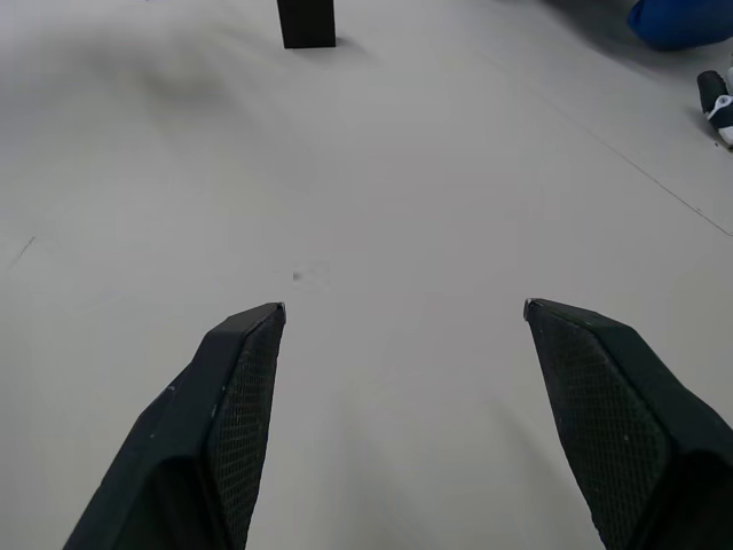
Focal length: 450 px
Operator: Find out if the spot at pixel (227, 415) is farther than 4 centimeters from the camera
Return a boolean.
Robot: true
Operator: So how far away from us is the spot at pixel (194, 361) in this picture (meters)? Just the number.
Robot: 0.070
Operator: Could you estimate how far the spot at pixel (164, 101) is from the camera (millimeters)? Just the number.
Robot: 317
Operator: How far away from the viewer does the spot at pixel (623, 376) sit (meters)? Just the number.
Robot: 0.065
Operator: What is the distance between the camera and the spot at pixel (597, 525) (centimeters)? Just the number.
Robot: 7.2
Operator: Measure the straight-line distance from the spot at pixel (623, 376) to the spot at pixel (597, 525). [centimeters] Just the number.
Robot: 2.7
